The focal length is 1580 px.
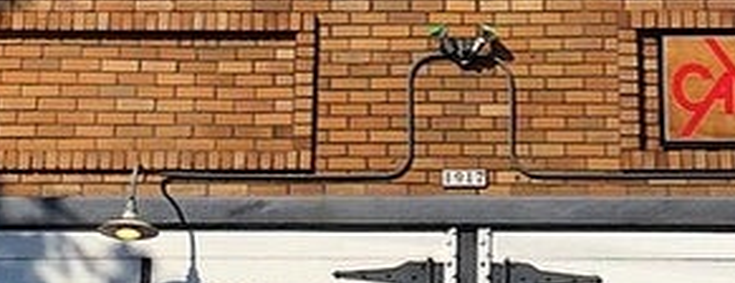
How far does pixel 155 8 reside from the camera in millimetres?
7824

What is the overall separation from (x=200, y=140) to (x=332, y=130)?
2.08 ft

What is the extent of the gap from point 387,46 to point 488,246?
1.11 metres

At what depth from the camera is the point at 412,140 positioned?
7498 millimetres

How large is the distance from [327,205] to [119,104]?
1148mm

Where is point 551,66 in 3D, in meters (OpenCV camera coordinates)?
(0.88, -0.36, 7.56)

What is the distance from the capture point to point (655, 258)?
7229 mm

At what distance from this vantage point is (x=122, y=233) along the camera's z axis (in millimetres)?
7129

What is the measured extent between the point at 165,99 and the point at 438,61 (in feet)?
4.35

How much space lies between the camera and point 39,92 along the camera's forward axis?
25.5 feet

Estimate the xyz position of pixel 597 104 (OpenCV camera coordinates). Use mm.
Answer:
(1092, -174, 7476)

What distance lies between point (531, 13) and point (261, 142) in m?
1.44

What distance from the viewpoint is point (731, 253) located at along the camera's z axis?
7.22 m

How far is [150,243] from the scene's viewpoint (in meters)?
7.50

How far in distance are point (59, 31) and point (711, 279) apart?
11.0 ft

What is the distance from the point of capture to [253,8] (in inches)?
306

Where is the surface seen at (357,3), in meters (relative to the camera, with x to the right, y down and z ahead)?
(-0.05, -0.67, 7.74)

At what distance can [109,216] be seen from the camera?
751cm
